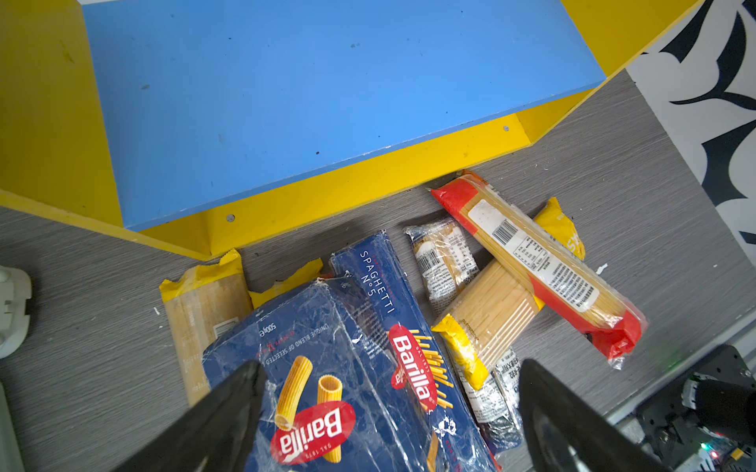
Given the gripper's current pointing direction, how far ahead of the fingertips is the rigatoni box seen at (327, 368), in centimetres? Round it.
9 cm
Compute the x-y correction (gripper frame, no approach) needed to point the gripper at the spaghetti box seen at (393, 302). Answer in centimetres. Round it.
Right 1 cm, then down 11 cm
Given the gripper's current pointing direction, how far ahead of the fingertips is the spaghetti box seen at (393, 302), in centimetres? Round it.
16 cm
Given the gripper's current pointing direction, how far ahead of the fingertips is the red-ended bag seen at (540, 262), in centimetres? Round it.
20 cm
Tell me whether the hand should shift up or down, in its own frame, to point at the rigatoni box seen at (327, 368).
Down
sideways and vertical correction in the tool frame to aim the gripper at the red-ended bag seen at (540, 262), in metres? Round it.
Right 0.18 m, then down 0.09 m
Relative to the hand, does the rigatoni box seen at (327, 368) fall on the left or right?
Left
